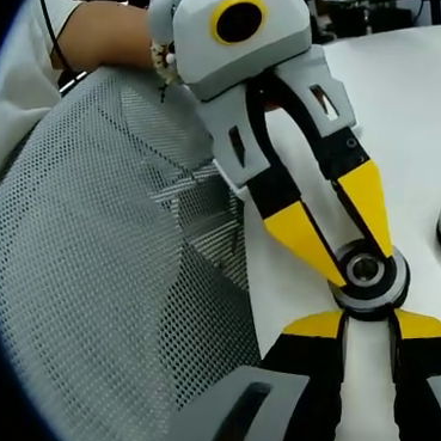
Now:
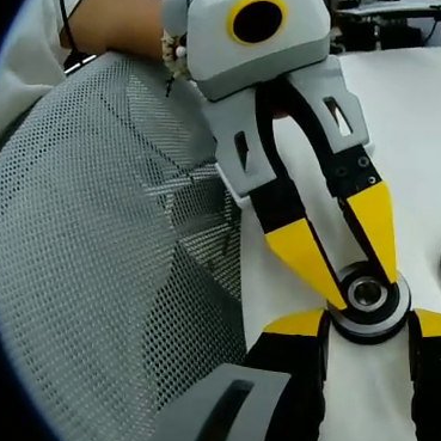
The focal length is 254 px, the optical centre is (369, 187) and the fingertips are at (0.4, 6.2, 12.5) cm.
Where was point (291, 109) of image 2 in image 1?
[281, 101]
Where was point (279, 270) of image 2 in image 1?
[280, 254]
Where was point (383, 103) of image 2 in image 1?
[373, 85]
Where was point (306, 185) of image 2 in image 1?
[301, 172]
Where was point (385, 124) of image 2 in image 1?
[376, 105]
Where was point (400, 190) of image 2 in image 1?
[393, 168]
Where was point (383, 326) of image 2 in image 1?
[382, 300]
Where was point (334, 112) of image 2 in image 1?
[321, 99]
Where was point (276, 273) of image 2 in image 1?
[279, 257]
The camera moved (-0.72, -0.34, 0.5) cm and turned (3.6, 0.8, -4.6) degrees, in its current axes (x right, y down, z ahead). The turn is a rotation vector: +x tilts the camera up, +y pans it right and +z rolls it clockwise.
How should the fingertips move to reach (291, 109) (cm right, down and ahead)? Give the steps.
Match in image 1: (281, 101)
Lens distortion: too large to triangulate
Depth ~ 13.9 cm
Right of the camera ~ -4.6 cm
Down from the camera ~ -4.6 cm
Offset = (right, down, depth) - fingertips = (-4.6, -4.6, 13.9) - (0.4, 6.2, 12.5) = (-5.0, -10.8, 1.4) cm
Is that point where the fingertips would close? no
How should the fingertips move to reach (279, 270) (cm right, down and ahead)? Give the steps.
Match in image 1: (280, 254)
Lens distortion: too large to triangulate
Depth ~ 14.9 cm
Right of the camera ~ -5.8 cm
Down from the camera ~ 5.3 cm
Offset = (right, down, depth) - fingertips = (-5.8, 5.3, 14.9) - (0.4, 6.2, 12.5) = (-6.2, -0.9, 2.4) cm
Is that point where the fingertips would close? no
